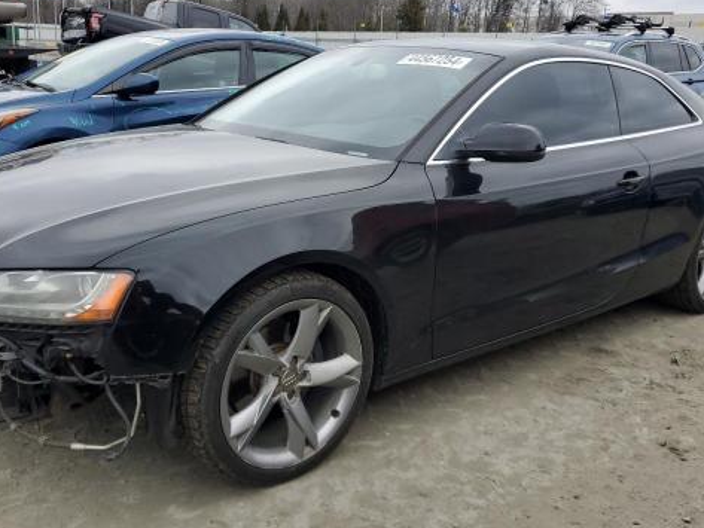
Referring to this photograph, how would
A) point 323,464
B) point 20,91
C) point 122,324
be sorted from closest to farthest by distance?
point 122,324 → point 323,464 → point 20,91

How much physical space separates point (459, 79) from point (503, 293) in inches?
36.0

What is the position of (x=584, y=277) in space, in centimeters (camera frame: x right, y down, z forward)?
(106, 6, 359)

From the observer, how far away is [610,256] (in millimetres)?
3695

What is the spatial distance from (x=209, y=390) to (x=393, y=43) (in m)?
2.18

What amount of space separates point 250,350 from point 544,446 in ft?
4.18

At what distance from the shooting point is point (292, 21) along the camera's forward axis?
5913 cm

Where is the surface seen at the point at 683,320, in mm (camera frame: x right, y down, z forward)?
(1884, 320, 4499)

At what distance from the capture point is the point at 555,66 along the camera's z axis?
358cm

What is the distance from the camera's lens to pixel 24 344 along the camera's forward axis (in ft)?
7.36

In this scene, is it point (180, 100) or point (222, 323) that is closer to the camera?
point (222, 323)

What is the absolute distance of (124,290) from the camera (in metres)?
2.23

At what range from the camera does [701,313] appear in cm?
458

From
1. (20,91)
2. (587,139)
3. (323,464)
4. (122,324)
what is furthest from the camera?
(20,91)

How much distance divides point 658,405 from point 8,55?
9.98 metres

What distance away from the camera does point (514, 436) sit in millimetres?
3129

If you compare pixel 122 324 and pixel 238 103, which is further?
pixel 238 103

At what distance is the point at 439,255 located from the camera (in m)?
2.94

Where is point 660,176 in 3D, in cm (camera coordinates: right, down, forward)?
(152, -43, 388)

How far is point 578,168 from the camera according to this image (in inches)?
137

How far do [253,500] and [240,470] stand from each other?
0.44 ft

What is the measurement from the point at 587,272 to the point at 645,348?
746 millimetres

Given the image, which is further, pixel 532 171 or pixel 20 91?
pixel 20 91
